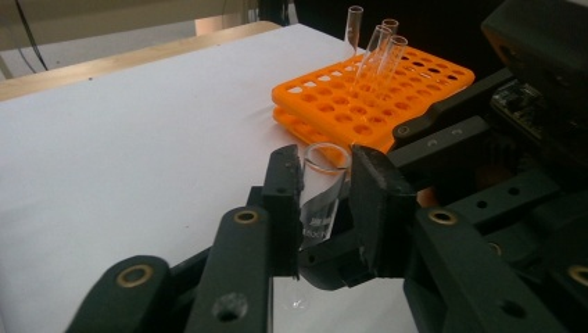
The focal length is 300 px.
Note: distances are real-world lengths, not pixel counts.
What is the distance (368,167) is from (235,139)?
247 millimetres

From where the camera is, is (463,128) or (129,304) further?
(463,128)

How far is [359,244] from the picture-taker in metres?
0.092

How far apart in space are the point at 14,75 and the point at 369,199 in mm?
1674

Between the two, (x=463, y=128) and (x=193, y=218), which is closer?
(x=463, y=128)

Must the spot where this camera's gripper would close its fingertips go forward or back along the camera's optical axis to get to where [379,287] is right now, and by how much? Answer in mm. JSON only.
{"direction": "forward", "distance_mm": 98}

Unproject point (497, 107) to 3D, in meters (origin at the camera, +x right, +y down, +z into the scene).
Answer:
(0.078, -0.023, 0.115)

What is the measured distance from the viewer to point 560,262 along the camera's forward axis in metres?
0.061

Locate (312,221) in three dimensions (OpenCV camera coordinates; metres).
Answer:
(0.007, 0.020, 0.110)

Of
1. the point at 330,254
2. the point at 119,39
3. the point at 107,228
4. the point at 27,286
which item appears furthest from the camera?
the point at 119,39

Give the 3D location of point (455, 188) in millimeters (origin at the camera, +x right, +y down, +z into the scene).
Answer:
(73, 10, 134)

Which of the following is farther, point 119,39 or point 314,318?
point 119,39

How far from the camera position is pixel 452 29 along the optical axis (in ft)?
2.881

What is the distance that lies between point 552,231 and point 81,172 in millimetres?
322

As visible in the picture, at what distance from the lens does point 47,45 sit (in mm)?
1196

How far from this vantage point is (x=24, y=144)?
11.32 inches

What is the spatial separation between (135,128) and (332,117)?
20.9 cm

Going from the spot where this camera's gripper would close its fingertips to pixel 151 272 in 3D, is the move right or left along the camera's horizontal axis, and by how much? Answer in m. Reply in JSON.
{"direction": "left", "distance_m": 0.038}

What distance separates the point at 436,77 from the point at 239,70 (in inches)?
10.36

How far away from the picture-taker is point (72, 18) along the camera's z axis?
1.202 metres

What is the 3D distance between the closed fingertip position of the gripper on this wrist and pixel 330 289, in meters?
0.048

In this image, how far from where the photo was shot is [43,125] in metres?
0.311

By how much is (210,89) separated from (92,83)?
0.147 meters

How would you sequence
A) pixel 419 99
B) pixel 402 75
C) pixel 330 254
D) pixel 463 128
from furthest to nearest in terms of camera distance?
pixel 402 75 > pixel 419 99 > pixel 463 128 > pixel 330 254

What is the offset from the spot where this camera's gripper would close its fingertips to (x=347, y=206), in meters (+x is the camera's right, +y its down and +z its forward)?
(0.010, 0.013, 0.000)

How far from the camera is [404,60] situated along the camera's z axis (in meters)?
0.392

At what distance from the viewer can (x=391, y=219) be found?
7.7 centimetres
